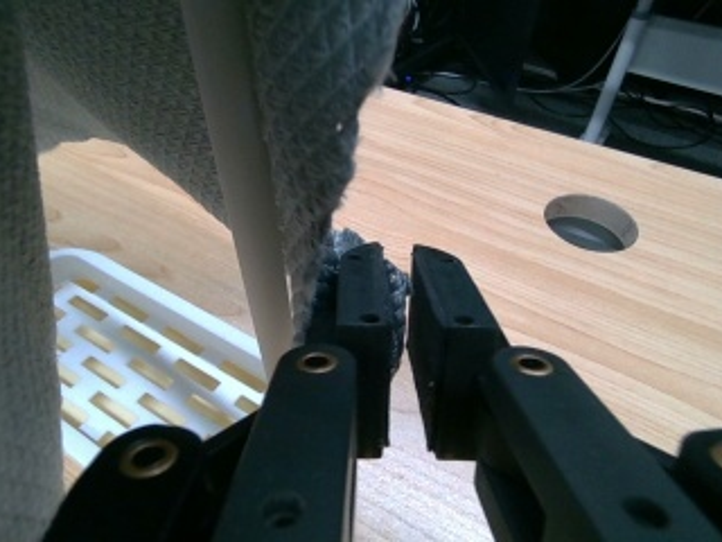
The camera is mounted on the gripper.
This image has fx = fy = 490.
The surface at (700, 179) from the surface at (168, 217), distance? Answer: ~318 millimeters
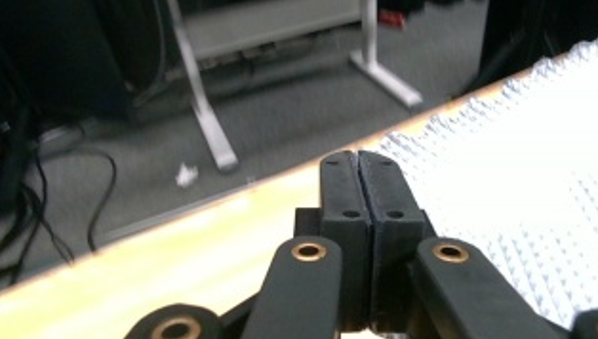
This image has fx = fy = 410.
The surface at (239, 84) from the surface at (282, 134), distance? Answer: ~417 millimeters
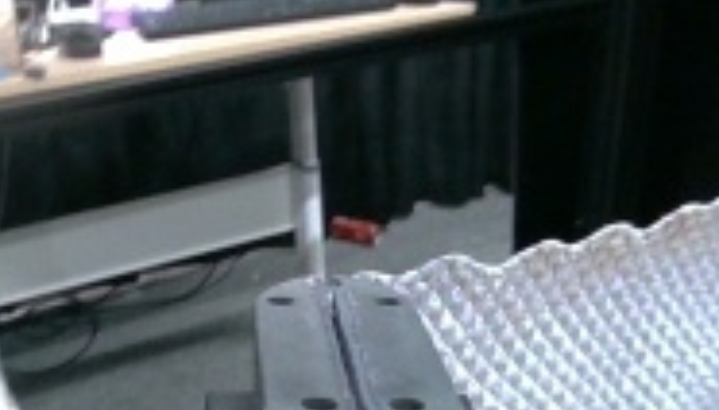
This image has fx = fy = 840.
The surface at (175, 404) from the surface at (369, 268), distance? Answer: ~738 millimeters
